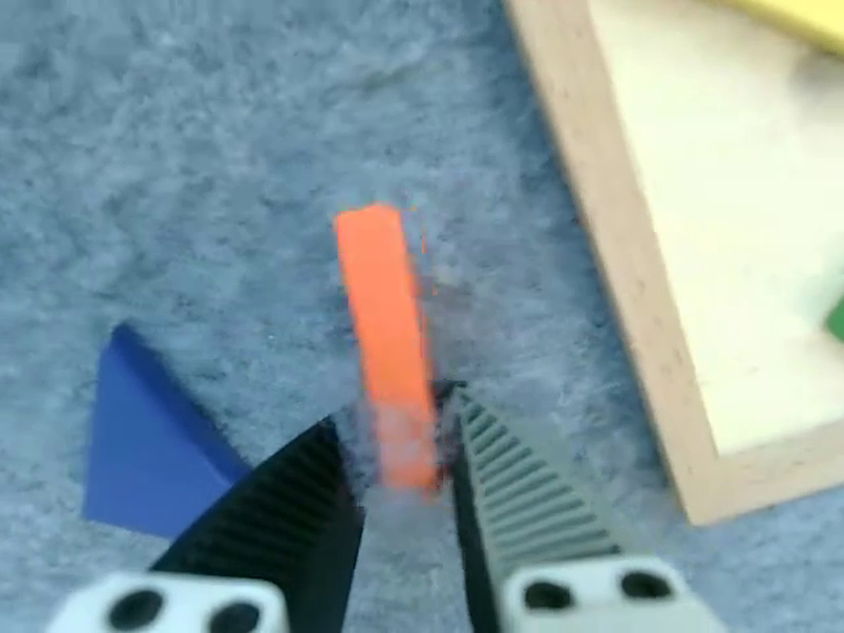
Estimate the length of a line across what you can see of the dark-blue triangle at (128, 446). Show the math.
Real size ≈ 2.7 cm
Opposite edges: (85, 484), (190, 394)
Apparent size = sqrt((190 - 85)^2 + (484 - 394)^2) = 138 px
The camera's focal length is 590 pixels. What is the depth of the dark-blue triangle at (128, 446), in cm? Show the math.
Distance = focal length * real size / apparent size = 590 * 2.7 / 138 = 11.5 cm
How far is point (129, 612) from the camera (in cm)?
7.2
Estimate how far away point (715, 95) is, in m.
0.087
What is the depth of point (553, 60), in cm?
7.9
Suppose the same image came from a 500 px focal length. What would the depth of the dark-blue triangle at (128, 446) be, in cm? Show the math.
Distance = focal length * real size / apparent size = 500 * 2.7 / 138 = 9.8 cm
